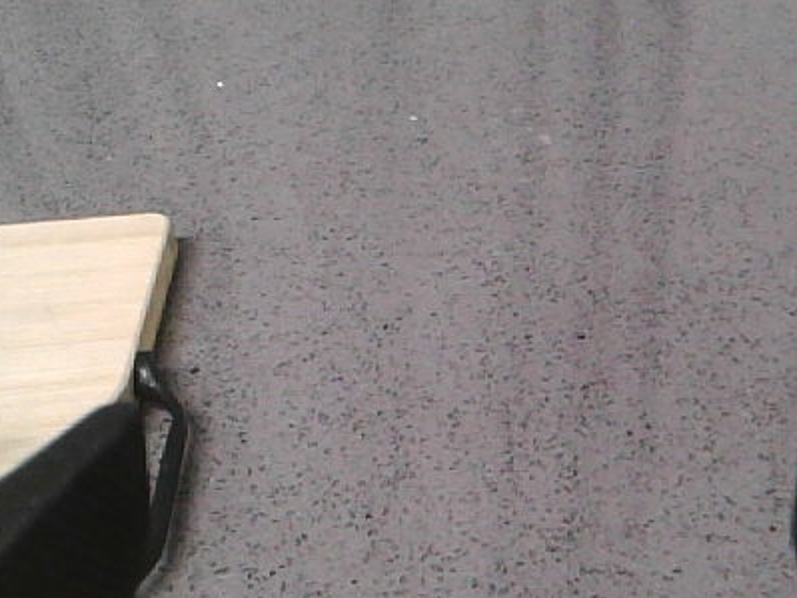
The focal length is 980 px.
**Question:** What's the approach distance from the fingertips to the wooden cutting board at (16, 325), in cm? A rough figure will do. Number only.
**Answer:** 24

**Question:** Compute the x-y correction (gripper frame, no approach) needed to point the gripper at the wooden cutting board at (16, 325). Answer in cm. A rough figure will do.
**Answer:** 17 to the left, 10 down

